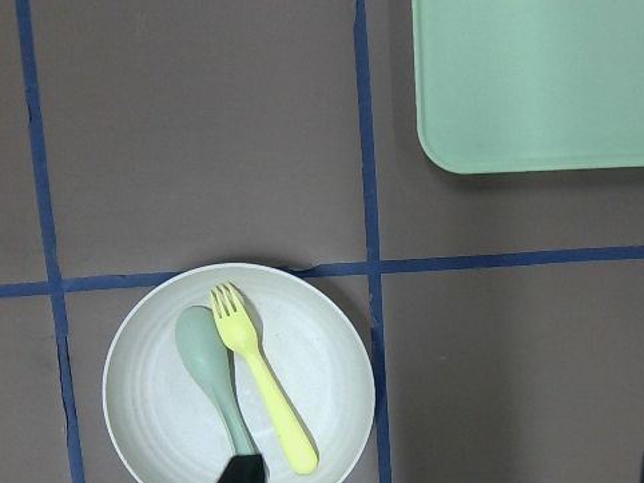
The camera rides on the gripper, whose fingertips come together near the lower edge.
1. How far across, left or right, is the plate near (328,387) from the jaws? Answer in centimeters.
left 7.9
2. How far past the fingertips, in the pointing direction, is the plate near (328,387)? Answer in centimeters. Just the number.
31.4
